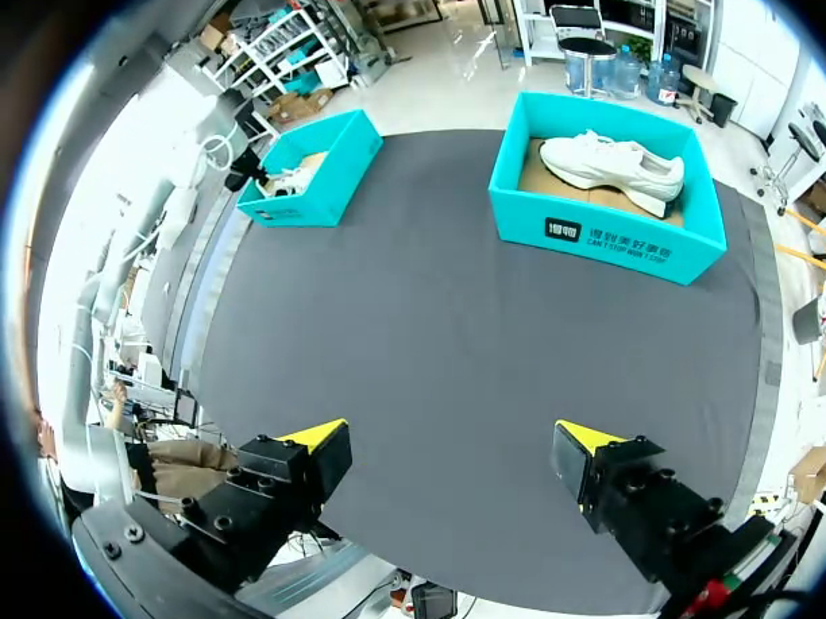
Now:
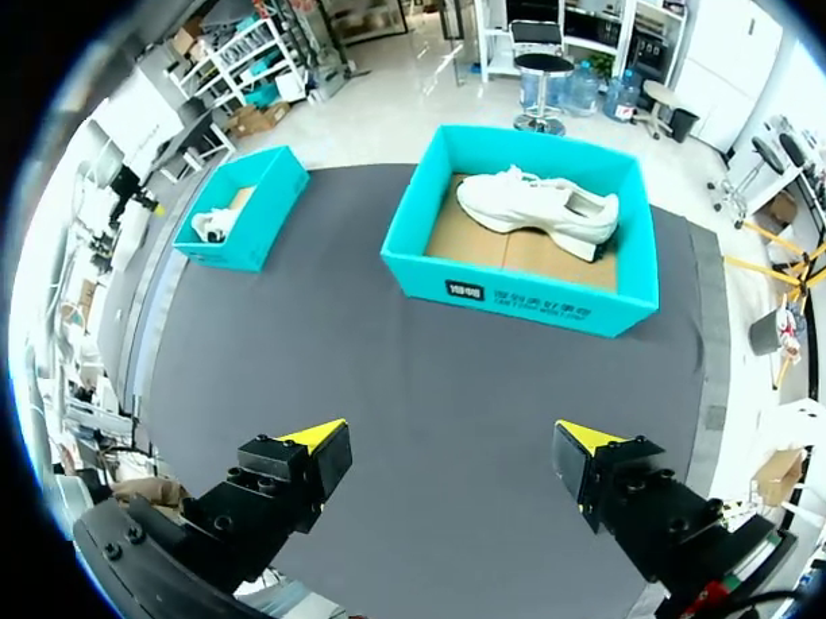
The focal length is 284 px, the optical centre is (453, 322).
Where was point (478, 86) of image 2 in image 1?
[520, 71]
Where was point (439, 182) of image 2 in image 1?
[522, 143]
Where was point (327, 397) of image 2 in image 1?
[416, 338]
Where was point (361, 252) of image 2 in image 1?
[446, 204]
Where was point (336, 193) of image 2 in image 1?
[412, 156]
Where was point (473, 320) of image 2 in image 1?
[564, 261]
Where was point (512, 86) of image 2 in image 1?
[555, 70]
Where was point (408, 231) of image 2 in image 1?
[505, 177]
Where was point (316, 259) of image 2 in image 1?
[400, 211]
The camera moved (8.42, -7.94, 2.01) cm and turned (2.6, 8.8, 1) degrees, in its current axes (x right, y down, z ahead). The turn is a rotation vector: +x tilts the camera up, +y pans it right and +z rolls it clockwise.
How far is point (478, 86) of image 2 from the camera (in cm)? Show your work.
In image 1: (520, 71)
Lens distortion: too large to triangulate
Estimated depth: about 189.9 cm
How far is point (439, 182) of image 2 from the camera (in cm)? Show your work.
In image 1: (522, 143)
Lens distortion: too large to triangulate
Estimated depth: about 49.2 cm
